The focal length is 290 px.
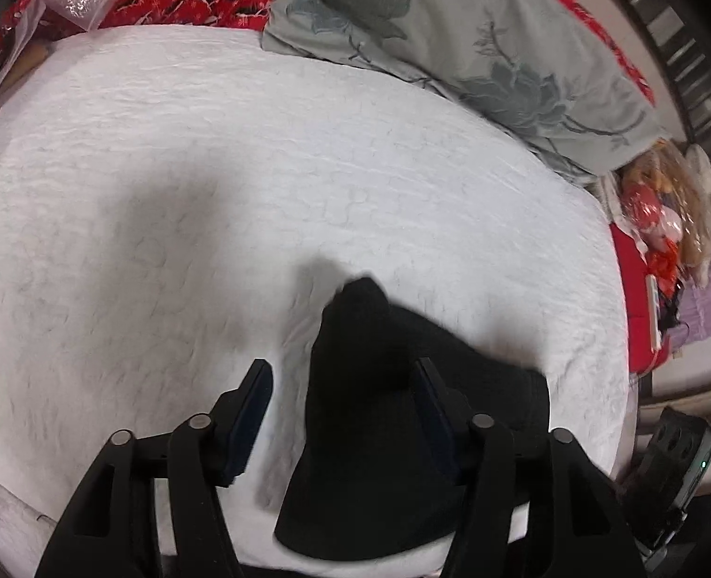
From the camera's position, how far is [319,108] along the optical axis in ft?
0.766

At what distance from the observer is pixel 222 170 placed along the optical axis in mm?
181

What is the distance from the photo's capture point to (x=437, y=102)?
1.035ft

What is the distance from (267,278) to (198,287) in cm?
4.3

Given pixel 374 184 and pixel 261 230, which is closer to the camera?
pixel 261 230

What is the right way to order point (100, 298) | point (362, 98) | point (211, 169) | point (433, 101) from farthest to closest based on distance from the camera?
point (433, 101), point (362, 98), point (211, 169), point (100, 298)

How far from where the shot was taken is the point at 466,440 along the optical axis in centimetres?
6.8

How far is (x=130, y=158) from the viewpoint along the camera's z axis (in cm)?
15.5

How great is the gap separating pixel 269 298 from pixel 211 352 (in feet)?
0.157

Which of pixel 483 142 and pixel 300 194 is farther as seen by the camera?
pixel 483 142

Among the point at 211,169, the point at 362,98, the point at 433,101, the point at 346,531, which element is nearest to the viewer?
the point at 346,531

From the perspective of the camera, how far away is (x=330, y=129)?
22.8cm

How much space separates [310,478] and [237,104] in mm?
282

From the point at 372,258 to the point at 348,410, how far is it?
0.364ft

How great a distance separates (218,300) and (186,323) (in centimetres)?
2.4

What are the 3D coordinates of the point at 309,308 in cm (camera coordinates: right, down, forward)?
(-2.8, 1.2, 17.7)

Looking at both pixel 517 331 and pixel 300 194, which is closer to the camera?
pixel 300 194

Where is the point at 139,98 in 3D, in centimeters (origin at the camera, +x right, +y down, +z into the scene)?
(-20.0, -18.1, 17.0)

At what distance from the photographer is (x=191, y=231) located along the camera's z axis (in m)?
0.161

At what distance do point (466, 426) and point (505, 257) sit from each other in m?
0.237

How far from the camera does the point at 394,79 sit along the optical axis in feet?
0.991

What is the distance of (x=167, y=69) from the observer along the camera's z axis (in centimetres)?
19.1

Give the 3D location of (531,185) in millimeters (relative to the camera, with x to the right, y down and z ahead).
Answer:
(251, -146, 338)
